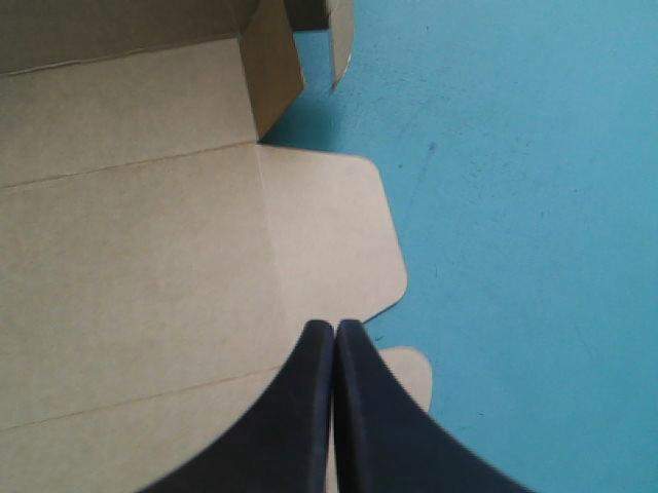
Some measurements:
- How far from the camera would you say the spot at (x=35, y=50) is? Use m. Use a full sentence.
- Along the camera's viewing axis, the spot at (x=35, y=50) is 0.428 meters out.
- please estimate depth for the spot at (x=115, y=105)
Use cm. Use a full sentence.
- Measured from the camera, the spot at (x=115, y=105) is 43.9 centimeters away.
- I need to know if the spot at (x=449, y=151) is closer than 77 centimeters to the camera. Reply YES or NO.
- YES
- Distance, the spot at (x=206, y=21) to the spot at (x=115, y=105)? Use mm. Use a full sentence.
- The vector from the spot at (x=206, y=21) to the spot at (x=115, y=105) has a length of 107 millimeters.
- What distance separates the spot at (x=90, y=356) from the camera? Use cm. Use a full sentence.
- The estimated depth of the spot at (x=90, y=356) from the camera is 35.8 centimeters.
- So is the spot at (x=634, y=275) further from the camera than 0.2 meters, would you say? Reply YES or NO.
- YES
